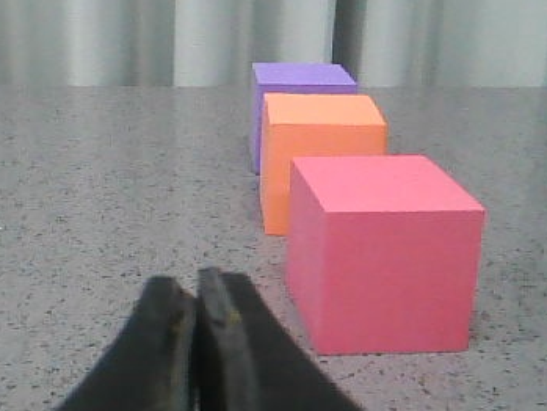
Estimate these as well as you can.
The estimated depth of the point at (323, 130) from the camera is 39 centimeters.
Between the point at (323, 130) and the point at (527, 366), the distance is 14 centimeters.
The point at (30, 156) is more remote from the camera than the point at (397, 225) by 21 centimeters.
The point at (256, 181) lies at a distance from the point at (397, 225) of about 20 centimeters.
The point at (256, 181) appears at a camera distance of 48 centimeters.
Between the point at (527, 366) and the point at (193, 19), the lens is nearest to the point at (527, 366).
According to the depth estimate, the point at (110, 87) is 69 centimeters from the camera.
